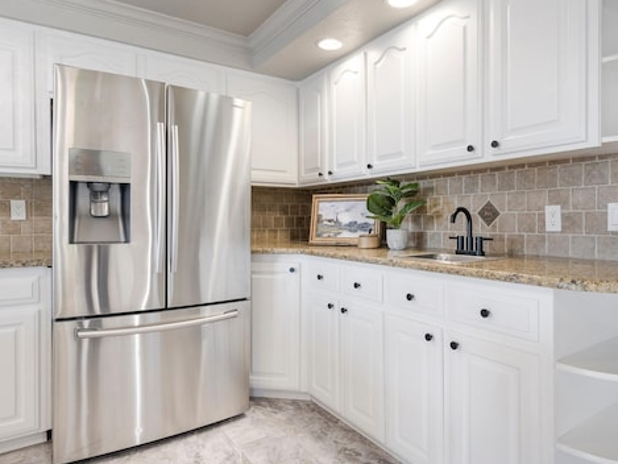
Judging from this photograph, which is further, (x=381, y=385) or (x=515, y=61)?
(x=381, y=385)

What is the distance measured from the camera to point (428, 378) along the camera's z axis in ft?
5.30

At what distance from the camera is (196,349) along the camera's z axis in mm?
2173

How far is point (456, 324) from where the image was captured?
1.49 metres

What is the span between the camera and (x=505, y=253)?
1968 mm

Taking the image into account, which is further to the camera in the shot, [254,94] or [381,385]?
[254,94]

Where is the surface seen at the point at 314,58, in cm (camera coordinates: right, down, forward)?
(4, -114, 259)

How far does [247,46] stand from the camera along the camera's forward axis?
2820 mm

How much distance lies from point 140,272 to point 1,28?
1500 mm

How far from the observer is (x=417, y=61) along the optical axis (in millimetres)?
1980

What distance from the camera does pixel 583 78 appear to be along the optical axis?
133 centimetres

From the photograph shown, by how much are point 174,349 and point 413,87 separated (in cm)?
181

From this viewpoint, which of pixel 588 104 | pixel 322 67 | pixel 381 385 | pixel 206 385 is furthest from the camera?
pixel 322 67

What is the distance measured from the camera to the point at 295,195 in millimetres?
3406

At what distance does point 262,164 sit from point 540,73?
6.35ft

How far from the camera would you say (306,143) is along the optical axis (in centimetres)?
298

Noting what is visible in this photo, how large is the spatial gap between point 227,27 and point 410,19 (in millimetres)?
1263

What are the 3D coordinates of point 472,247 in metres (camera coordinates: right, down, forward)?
(0.84, 0.08, 2.02)

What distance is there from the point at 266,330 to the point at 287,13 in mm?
1911

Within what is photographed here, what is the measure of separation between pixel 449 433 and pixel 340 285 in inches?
33.7

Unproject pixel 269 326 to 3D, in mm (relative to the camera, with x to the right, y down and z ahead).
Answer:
(-237, 577, 2541)

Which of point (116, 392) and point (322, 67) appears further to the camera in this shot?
point (322, 67)

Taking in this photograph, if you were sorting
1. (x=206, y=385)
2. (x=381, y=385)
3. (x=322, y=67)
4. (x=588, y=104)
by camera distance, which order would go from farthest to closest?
1. (x=322, y=67)
2. (x=206, y=385)
3. (x=381, y=385)
4. (x=588, y=104)
